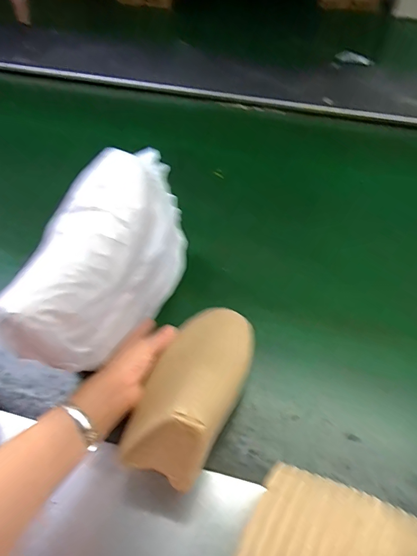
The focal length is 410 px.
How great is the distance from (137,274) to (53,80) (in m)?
1.039

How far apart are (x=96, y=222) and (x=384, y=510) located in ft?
1.175

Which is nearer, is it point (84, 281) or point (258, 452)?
point (84, 281)

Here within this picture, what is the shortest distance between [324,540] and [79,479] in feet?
0.866

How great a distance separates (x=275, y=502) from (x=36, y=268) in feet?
0.924

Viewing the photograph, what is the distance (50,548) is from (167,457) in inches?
6.62

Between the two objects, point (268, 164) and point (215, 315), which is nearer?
point (215, 315)

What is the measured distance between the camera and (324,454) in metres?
0.475

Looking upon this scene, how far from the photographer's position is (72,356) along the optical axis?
0.383 metres

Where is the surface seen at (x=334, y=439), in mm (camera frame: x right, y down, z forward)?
(148, 190, 483)

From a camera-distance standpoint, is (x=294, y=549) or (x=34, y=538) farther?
(x=34, y=538)

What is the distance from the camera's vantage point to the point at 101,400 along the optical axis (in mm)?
417

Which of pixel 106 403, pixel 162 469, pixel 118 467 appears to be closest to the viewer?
pixel 162 469

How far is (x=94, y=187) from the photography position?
440 mm

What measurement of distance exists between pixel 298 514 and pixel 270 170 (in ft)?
2.810

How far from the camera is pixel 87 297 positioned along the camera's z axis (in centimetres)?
36.5

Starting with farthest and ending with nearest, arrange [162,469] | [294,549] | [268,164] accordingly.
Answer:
1. [268,164]
2. [162,469]
3. [294,549]

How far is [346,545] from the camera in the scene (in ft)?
1.064

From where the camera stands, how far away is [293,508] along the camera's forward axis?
33.7cm

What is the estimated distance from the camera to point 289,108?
3.135ft

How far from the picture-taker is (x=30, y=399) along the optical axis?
20.97 inches

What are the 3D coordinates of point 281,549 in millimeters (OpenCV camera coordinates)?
(57, 211, 318)

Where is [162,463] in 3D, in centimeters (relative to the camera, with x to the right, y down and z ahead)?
(-4.2, 16.9, 37.5)
